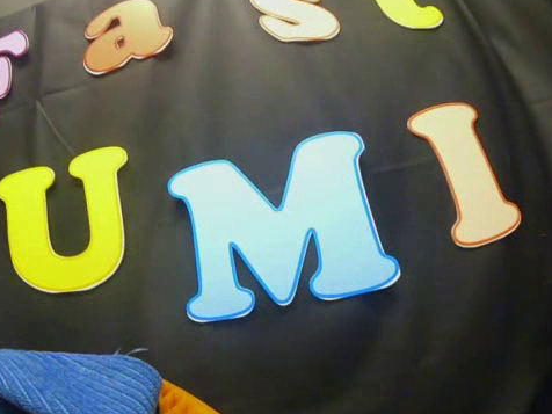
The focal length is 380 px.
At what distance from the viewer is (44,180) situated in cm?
66.1

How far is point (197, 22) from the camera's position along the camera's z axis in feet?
2.428

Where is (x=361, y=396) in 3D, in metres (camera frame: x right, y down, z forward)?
(0.175, 0.350, 0.551)

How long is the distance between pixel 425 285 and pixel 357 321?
0.138 m

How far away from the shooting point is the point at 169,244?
61.8 centimetres

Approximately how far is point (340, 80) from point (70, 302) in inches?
27.96

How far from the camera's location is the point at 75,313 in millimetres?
586

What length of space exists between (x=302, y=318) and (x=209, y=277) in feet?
0.563

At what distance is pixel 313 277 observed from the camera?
1.941 ft

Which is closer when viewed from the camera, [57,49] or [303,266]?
[303,266]

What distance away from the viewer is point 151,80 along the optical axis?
2.355 feet

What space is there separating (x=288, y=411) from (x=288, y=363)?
98 millimetres

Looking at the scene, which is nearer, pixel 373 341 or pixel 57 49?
pixel 373 341

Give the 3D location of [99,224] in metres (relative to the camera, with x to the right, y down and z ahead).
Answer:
(-0.327, 0.038, 0.635)

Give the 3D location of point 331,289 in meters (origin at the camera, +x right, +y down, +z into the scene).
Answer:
(0.095, 0.146, 0.587)

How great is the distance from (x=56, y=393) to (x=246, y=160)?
0.586m

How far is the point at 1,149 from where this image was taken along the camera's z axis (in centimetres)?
69.4

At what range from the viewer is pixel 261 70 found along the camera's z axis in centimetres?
70.1

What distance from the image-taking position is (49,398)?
8.6 cm

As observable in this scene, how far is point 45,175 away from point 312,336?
2.087 ft
